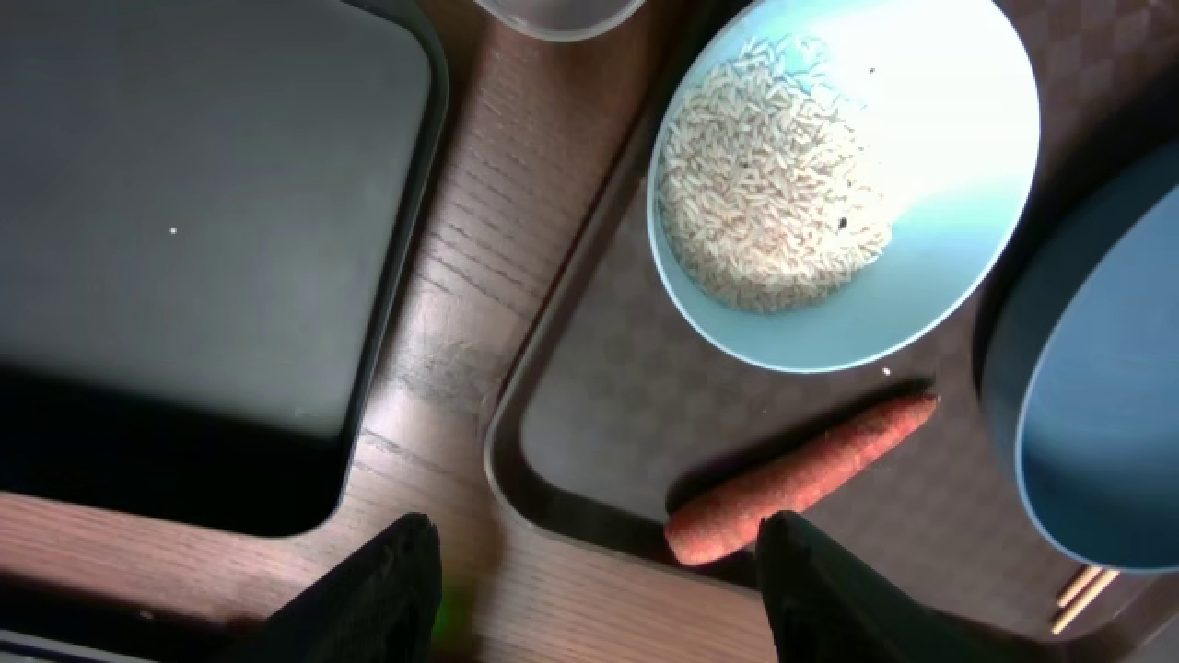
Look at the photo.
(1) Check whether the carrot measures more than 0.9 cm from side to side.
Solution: Yes.
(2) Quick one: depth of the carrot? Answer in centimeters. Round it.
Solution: About 25 cm.
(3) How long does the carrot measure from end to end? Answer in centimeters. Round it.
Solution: About 13 cm.
